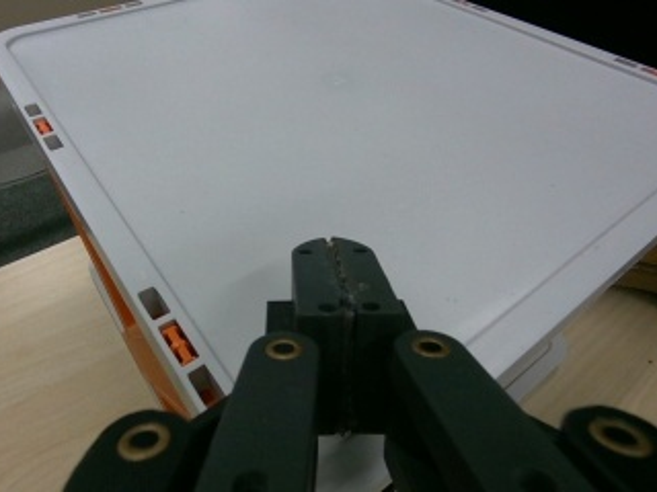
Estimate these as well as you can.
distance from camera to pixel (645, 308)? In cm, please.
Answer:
~34.5 centimeters
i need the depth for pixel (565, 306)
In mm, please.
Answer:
~98 millimeters
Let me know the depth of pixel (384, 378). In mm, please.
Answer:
~79 millimeters
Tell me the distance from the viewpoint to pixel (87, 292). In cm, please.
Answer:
~30.9 centimeters
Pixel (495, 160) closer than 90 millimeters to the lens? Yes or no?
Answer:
no
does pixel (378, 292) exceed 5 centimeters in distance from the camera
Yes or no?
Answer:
yes
